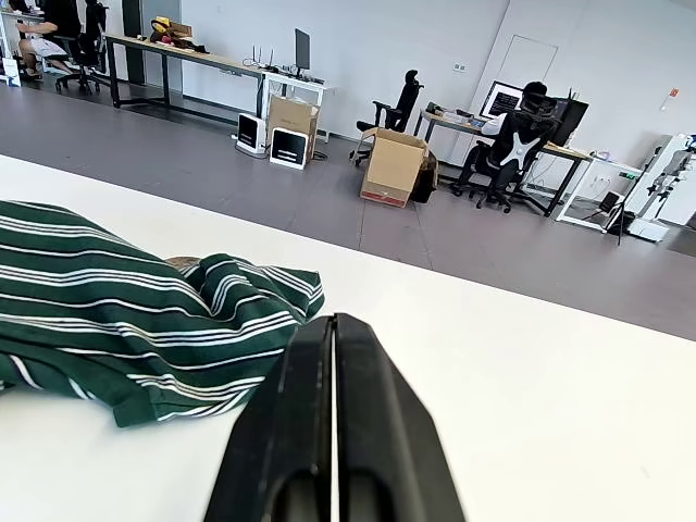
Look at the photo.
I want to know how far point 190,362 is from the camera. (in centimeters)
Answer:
22.7 cm
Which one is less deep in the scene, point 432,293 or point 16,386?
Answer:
point 16,386
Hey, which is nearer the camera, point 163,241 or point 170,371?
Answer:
point 170,371
